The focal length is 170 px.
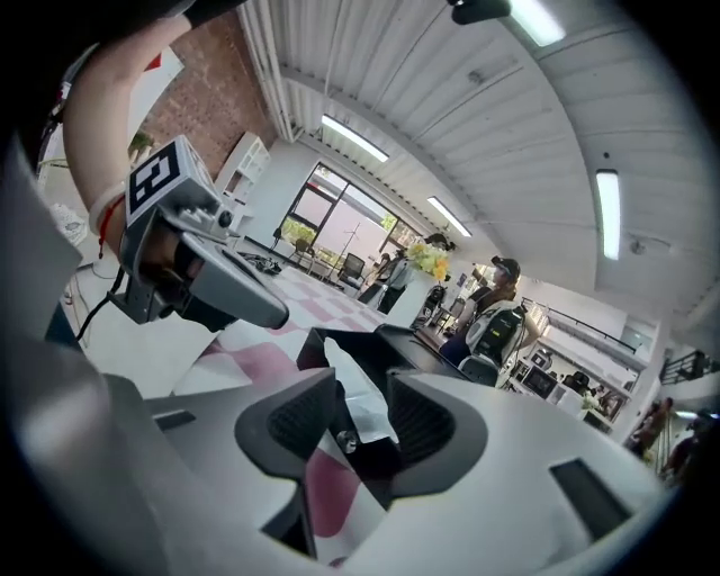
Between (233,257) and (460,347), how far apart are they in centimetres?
129.5

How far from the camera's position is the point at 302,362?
0.191 metres

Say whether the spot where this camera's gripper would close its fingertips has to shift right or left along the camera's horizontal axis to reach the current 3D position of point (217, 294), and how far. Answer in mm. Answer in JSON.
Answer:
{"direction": "left", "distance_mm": 99}

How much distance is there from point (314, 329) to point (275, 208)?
4500 mm

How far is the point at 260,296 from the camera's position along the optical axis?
0.123 m

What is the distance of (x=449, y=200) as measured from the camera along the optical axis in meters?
3.022

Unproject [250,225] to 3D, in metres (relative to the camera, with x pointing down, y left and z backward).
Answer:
(-1.395, 2.707, -3.652)

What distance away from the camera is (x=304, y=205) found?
4045 millimetres

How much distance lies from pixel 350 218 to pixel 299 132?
8.092 feet

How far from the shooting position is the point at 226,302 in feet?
0.356

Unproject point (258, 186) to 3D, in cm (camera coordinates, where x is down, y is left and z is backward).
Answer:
(-232.2, 246.6, -342.7)

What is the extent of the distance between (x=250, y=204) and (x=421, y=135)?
3.890 metres

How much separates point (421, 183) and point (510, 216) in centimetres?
178.7

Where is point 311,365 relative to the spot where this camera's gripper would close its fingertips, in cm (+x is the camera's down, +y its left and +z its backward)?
(4.3, 5.0, -7.5)

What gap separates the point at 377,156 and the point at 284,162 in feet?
8.279

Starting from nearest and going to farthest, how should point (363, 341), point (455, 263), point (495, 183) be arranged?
1. point (363, 341)
2. point (495, 183)
3. point (455, 263)

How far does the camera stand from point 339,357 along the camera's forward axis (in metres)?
0.152

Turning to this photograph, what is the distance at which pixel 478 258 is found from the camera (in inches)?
154.96

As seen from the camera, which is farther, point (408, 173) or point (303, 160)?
point (303, 160)

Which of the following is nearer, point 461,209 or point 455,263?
point 461,209

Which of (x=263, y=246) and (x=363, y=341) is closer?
(x=363, y=341)

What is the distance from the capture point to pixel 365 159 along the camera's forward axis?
10.801 ft

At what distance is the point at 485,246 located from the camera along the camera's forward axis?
3.577m

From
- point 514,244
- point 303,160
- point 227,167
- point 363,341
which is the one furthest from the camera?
point 303,160

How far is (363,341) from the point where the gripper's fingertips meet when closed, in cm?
15.9

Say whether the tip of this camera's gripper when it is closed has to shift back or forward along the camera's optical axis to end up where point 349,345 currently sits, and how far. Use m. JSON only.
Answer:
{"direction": "forward", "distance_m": 0.134}

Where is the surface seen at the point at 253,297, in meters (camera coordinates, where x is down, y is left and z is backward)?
(0.012, 0.083, -0.119)
